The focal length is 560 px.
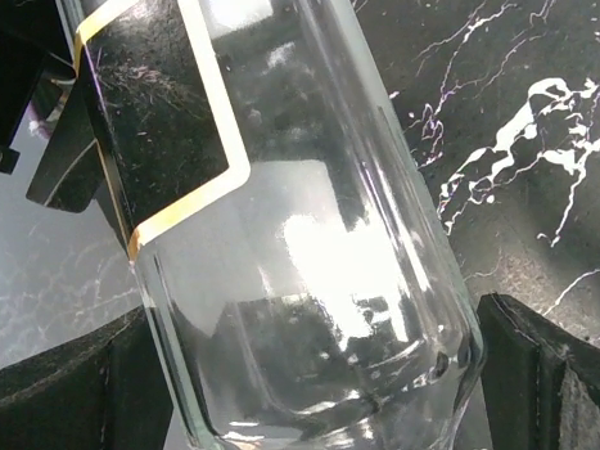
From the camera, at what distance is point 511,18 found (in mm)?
302

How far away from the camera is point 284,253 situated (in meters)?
0.106

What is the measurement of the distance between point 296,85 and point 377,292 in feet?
0.140

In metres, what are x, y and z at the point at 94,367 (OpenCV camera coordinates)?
(-0.034, 0.023, 0.096)

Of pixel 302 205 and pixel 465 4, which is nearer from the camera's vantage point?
pixel 302 205

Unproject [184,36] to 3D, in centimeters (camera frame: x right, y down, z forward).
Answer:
(-2.2, -3.7, 11.4)

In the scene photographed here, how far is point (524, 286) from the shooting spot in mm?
300

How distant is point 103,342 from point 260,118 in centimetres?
5.1

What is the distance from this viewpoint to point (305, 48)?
0.110 metres

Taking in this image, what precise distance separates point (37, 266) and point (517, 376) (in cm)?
55.9

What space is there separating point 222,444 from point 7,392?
4.2 cm

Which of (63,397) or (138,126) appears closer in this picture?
(63,397)

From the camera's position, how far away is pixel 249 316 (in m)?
0.107

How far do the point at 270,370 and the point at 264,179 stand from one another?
0.036 metres

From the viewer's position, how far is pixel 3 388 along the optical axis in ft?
0.281

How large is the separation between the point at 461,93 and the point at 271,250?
249mm

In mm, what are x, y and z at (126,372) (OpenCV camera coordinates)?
(-32, 28, 108)

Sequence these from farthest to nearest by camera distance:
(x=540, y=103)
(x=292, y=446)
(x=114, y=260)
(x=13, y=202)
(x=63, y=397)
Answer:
(x=13, y=202)
(x=114, y=260)
(x=540, y=103)
(x=292, y=446)
(x=63, y=397)

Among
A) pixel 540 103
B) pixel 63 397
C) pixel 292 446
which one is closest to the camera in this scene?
pixel 63 397

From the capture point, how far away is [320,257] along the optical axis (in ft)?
0.345

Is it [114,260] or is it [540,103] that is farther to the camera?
[114,260]

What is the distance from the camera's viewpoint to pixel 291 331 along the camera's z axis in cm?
10.5

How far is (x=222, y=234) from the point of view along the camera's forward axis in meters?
0.109
